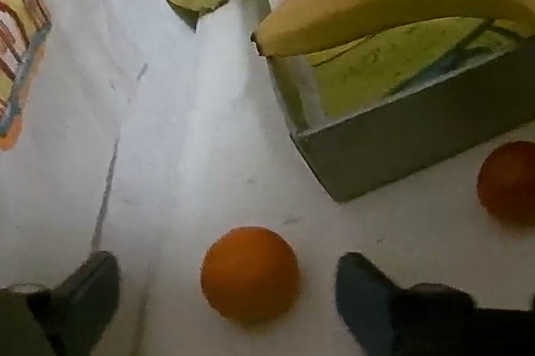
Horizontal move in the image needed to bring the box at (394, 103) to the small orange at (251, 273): left.
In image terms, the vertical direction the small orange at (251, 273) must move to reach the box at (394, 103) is up.
